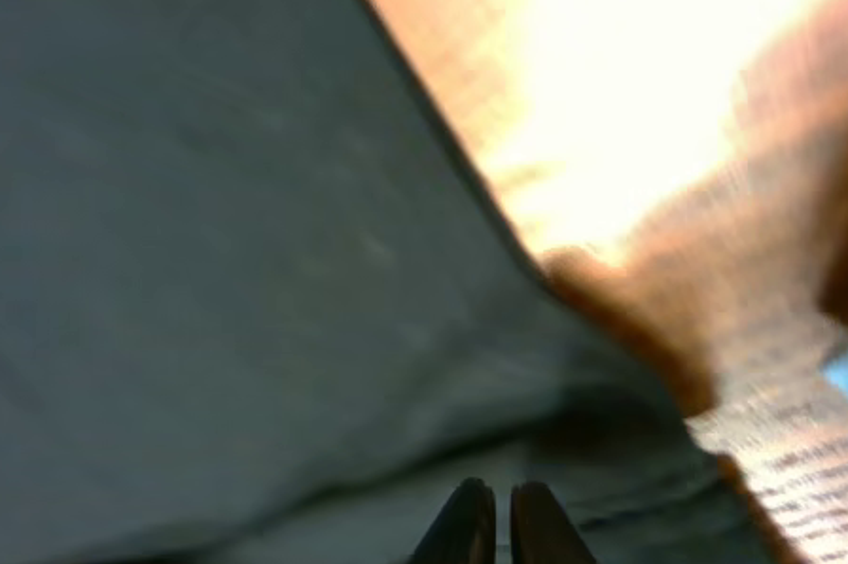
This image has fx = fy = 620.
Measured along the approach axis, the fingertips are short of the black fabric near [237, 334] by 0.07 metres.
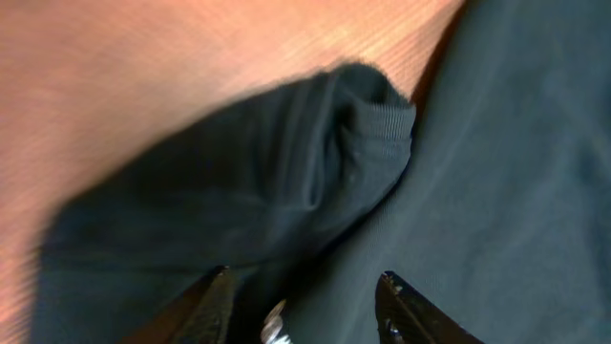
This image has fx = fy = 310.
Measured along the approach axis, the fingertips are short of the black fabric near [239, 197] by 0.08 metres.
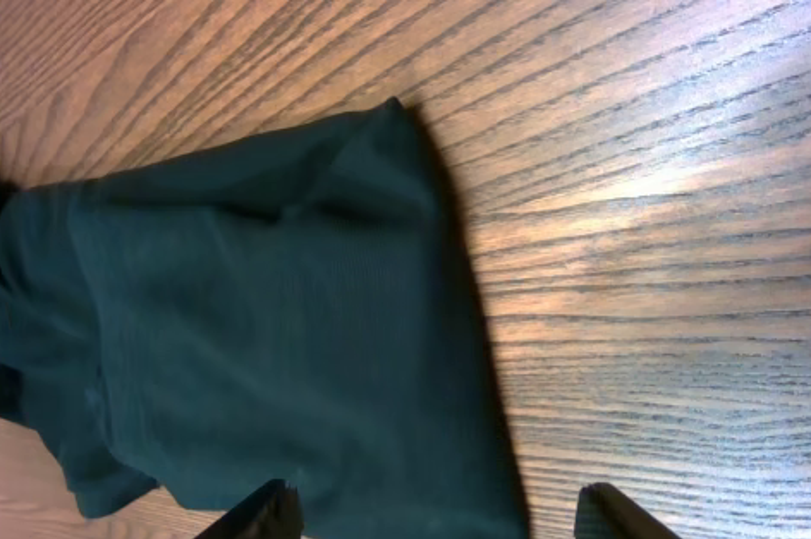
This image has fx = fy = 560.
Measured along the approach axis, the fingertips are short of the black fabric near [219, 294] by 0.14 metres.
